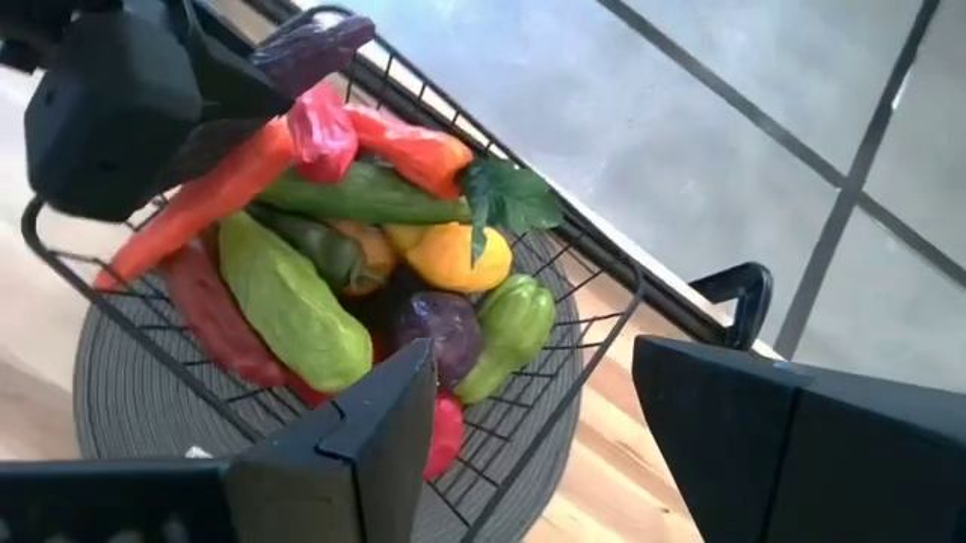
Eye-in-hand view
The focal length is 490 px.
Which side of the gripper jaws is the red pepper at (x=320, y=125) on in the image, right or left?
A. left
B. right
A.
State whether the orange toy carrot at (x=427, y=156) appears to the right or left of the fingertips in the image.
A. right
B. left
B.
Quick one: is the gripper right or left of the cucumber in the frame?
A. left
B. right
B.
Should the robot shift its gripper right or left to make more space between the gripper and the dark purple eggplant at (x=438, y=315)?
A. left
B. right
B.
On the screen, which way vertically is the cucumber from the dark purple eggplant? Up or down?
A. up
B. down
A.
Determine whether the orange toy carrot is down or up from the dark purple eggplant in the image.
A. up
B. down
A.
